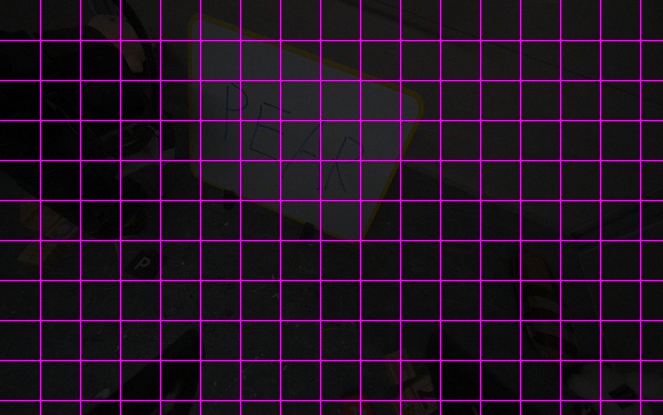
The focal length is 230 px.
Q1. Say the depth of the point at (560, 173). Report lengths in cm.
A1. 44.6 cm

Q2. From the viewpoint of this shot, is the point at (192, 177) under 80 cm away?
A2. yes

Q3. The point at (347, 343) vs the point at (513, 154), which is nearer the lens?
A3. the point at (347, 343)

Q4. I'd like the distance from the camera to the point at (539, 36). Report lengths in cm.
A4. 33.4 cm

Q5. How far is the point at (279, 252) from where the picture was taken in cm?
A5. 35.8 cm

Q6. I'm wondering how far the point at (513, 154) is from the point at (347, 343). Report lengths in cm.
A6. 45.7 cm

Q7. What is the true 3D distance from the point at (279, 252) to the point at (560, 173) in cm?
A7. 55.0 cm

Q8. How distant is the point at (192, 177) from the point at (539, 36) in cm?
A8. 57.3 cm

